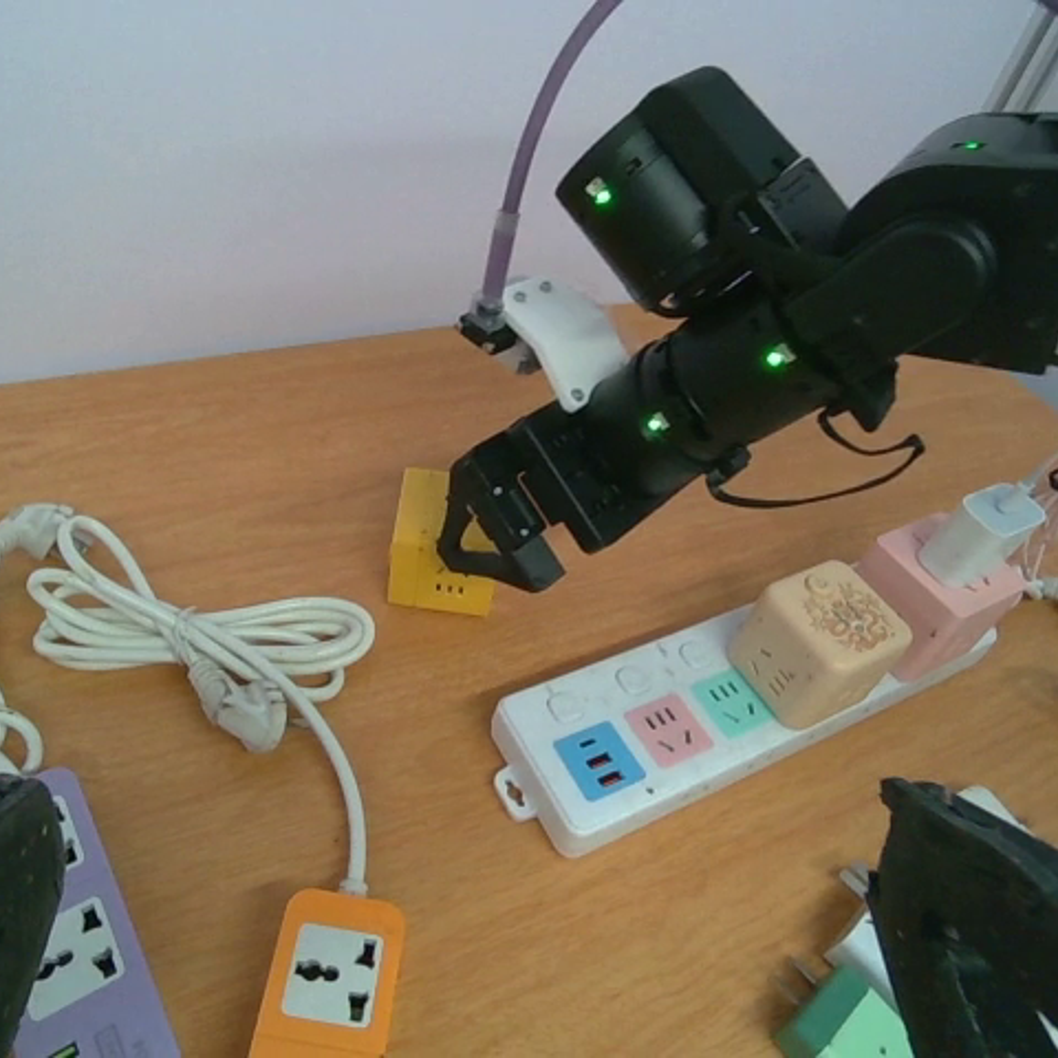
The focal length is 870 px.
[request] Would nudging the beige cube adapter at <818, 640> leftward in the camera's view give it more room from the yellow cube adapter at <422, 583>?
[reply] No
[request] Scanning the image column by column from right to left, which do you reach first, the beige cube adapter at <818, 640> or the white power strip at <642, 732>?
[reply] The beige cube adapter
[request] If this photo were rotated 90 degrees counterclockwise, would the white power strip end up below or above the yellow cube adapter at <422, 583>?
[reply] Above
